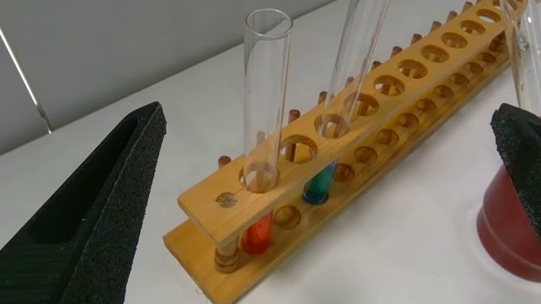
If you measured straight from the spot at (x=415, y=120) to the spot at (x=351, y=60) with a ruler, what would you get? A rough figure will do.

approx. 0.18 m

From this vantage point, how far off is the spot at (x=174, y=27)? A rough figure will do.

approx. 0.40 m

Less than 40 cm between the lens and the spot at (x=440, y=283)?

yes

